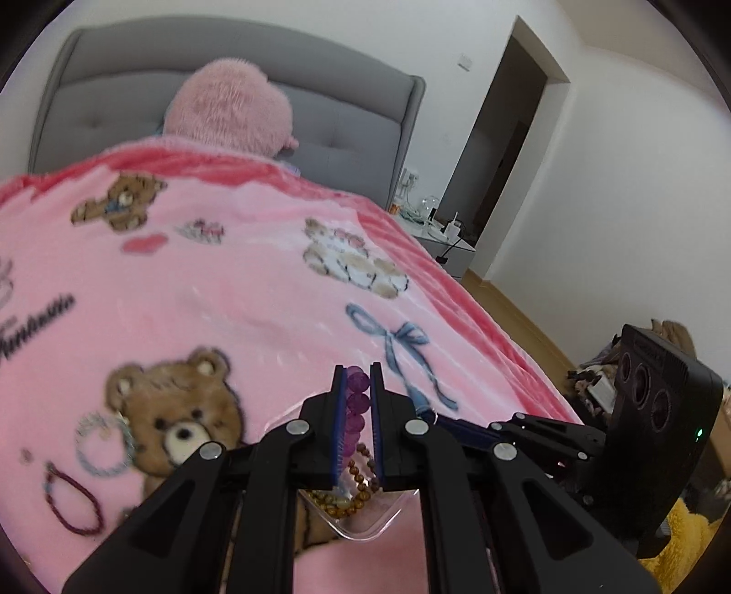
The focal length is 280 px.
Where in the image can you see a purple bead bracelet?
(356,402)

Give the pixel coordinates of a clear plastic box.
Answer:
(365,525)

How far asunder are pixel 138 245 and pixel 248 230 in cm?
21.5

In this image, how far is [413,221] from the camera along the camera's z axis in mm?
1278

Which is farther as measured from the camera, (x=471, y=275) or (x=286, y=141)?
(x=471, y=275)

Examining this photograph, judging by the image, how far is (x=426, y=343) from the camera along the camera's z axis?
407mm

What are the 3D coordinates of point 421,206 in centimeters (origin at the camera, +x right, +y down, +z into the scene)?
(33.0, -55.7, 145.9)

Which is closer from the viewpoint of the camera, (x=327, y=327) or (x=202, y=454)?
(x=202, y=454)

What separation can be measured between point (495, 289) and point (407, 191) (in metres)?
1.298

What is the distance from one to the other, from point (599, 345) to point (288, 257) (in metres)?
2.082

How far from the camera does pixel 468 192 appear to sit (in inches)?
138.01

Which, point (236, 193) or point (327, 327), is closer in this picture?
point (327, 327)

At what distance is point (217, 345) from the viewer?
268 mm

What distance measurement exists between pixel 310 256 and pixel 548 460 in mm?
441

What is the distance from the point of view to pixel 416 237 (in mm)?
1108

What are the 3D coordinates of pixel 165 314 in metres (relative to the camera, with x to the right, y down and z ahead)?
(-0.226, 0.008, 0.265)

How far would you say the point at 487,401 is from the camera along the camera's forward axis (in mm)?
350

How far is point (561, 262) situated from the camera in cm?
168.9

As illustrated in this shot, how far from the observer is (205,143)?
0.585m
